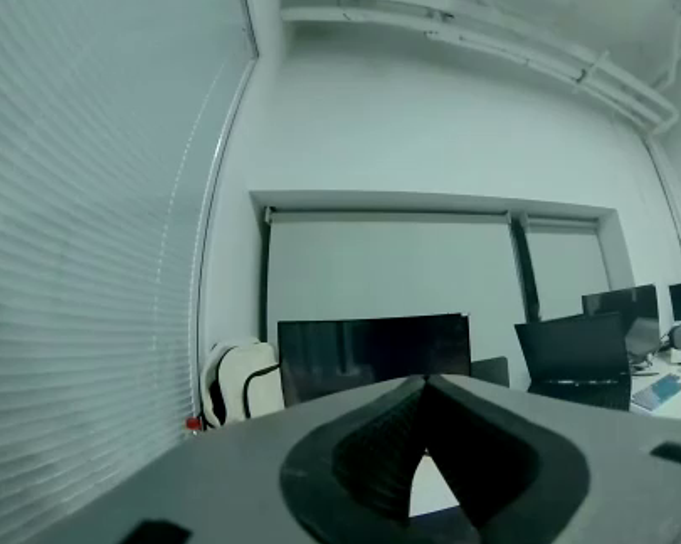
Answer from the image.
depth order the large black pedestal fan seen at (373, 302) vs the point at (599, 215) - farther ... Large black pedestal fan not found.
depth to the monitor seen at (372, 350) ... 0.800m.
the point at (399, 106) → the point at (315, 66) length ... 0.625m.
